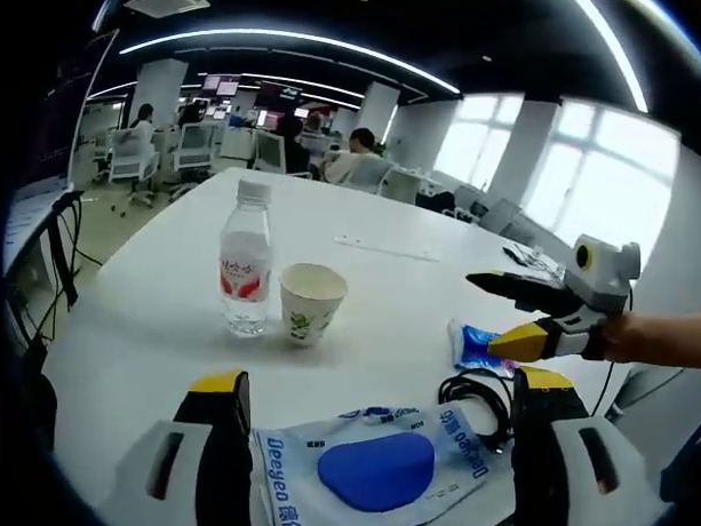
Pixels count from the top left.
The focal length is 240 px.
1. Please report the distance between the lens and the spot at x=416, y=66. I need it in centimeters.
I'd estimate 300.3 cm.
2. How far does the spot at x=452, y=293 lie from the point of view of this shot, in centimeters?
Depth: 49.9 cm.
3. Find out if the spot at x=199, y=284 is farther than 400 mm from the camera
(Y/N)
N
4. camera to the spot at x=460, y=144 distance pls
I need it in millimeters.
I'd estimate 3600 mm.
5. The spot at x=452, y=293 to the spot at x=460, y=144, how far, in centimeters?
Looks like 414.7 cm.
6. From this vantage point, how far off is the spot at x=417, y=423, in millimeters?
Close to 204 mm.
